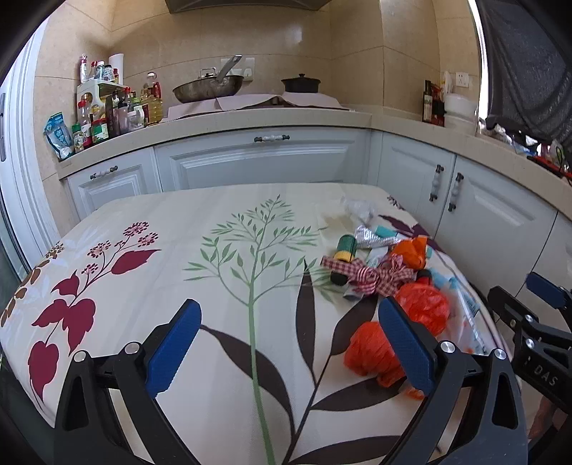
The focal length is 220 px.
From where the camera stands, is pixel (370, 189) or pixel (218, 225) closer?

pixel (218, 225)

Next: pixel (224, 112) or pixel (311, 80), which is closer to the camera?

pixel (224, 112)

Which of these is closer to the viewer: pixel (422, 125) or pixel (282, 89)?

pixel (422, 125)

